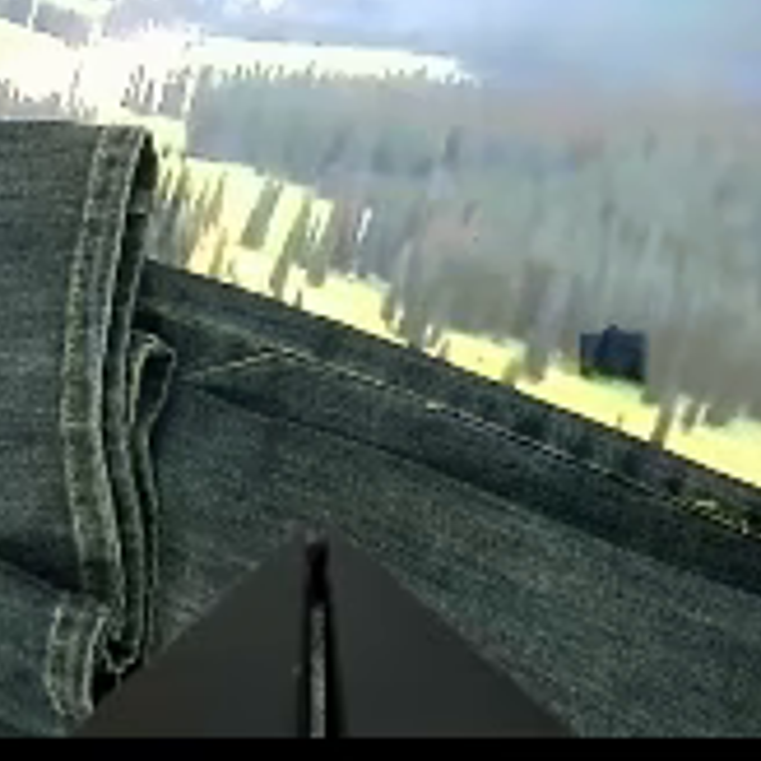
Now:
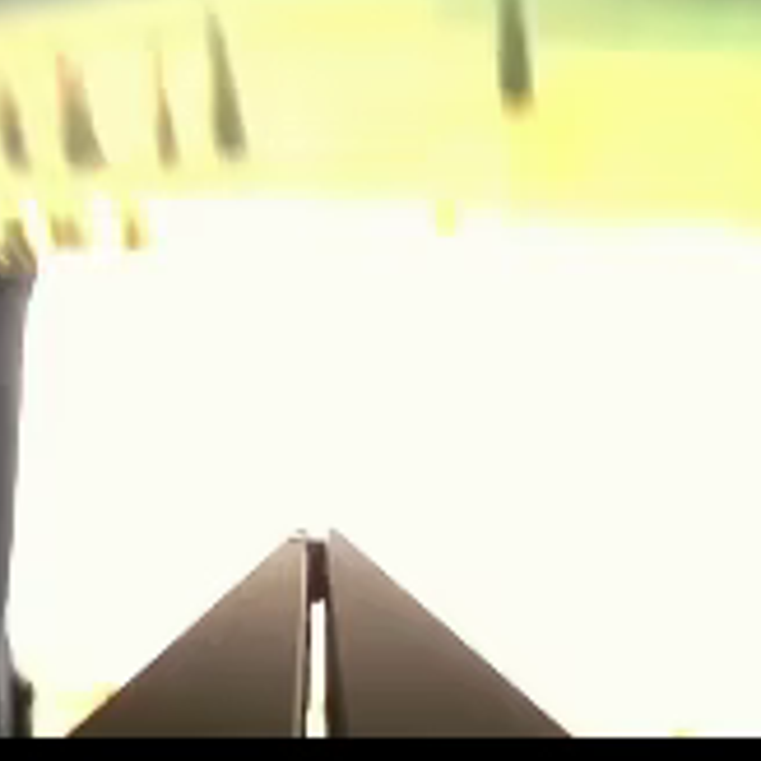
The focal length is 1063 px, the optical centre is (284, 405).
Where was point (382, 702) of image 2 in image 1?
on the gripper
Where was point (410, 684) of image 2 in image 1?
on the gripper
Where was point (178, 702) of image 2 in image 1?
on the gripper
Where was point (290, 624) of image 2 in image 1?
moved
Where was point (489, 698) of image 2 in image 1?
on the gripper
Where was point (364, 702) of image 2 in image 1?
on the gripper
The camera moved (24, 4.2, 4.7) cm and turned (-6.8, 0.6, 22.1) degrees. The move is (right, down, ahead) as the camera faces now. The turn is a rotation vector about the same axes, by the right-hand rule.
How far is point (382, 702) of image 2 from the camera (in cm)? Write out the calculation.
Same point in image 1: it moves with the camera, so can't triangulate
Depth ≈ 11.5 cm
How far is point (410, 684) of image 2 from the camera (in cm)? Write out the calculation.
Same point in image 1: it moves with the camera, so can't triangulate
Depth ≈ 11.3 cm
